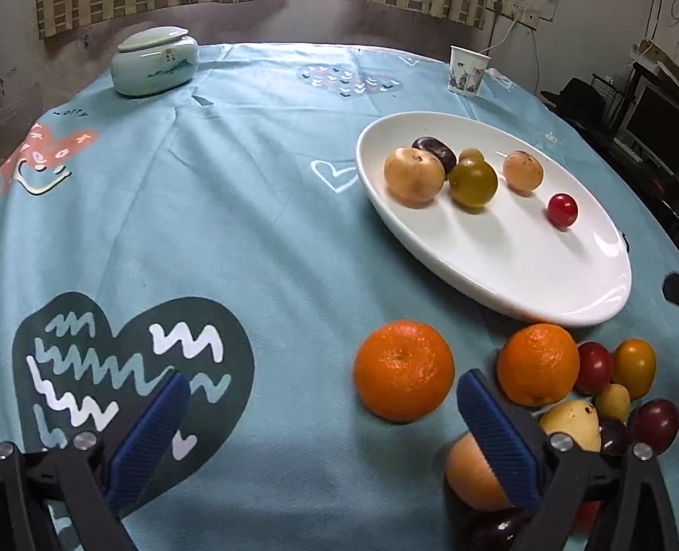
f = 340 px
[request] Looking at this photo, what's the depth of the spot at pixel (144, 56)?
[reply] 31.6 centimeters from the camera.
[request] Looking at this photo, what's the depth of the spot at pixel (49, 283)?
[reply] 15.6 centimeters from the camera.
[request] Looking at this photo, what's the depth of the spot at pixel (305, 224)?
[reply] 22.0 centimeters from the camera.
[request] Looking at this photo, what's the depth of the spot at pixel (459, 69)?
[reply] 46.2 centimeters from the camera.
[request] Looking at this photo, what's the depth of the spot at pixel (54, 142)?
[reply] 25.7 centimeters from the camera.
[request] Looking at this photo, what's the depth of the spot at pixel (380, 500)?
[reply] 11.8 centimeters from the camera.
